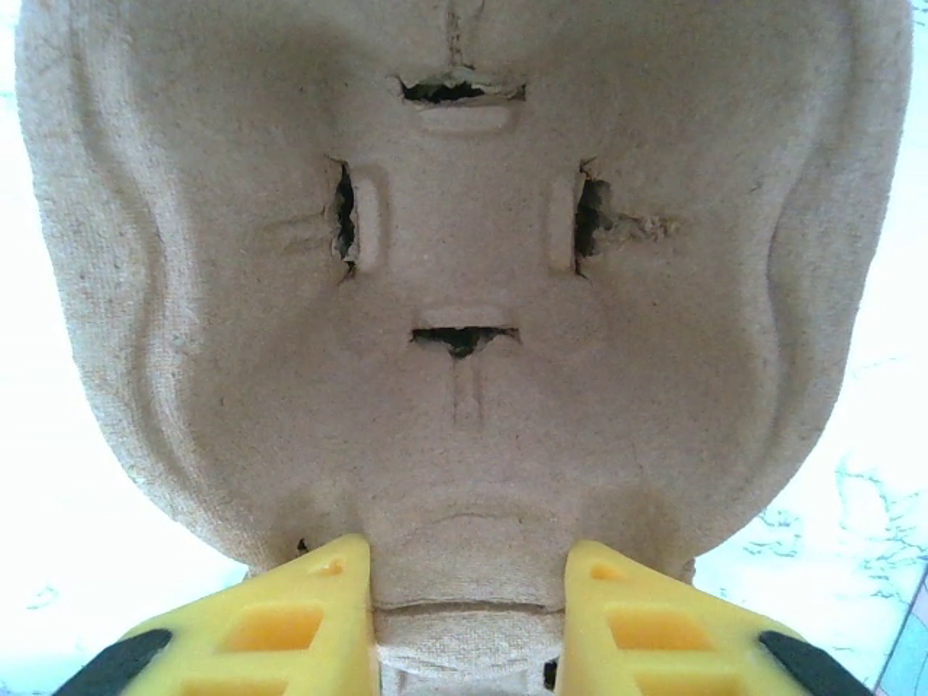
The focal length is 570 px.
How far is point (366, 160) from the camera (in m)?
0.10
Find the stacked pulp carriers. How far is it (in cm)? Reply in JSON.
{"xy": [464, 290], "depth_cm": 11.6}
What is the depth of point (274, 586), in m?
0.07
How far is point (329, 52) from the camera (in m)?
0.09
